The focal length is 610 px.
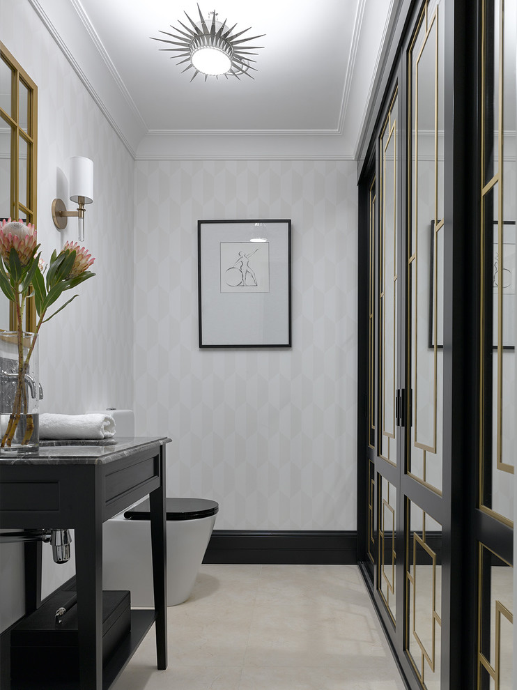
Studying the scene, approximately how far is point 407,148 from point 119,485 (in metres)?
1.40

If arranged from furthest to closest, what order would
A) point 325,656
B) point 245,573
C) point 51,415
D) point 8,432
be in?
1. point 245,573
2. point 325,656
3. point 51,415
4. point 8,432

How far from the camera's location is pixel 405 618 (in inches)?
80.6

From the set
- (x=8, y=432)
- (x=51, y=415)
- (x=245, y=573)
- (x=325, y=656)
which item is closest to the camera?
(x=8, y=432)

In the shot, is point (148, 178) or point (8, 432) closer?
point (8, 432)

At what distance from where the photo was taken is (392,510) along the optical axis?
7.96 feet

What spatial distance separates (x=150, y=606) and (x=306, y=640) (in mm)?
740

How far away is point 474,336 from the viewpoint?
1357mm

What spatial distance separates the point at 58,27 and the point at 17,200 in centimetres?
76

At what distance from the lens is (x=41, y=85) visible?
2.19m

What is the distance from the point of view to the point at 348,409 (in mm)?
3533

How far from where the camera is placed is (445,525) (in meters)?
1.45

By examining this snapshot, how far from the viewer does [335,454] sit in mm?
3537

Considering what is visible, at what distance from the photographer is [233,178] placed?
3.61 meters

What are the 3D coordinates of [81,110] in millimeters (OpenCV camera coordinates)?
(-759, -1004, 2627)

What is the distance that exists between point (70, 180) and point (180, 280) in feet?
4.17

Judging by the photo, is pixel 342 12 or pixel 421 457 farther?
pixel 342 12

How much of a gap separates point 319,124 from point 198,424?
1.84m

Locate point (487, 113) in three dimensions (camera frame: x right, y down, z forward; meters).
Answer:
(0.48, -0.49, 1.29)

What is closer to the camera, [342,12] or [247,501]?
[342,12]

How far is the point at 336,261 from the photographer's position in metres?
3.57

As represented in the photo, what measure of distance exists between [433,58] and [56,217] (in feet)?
4.71

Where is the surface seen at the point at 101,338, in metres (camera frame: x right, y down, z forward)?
(-0.76, -0.03, 2.96)
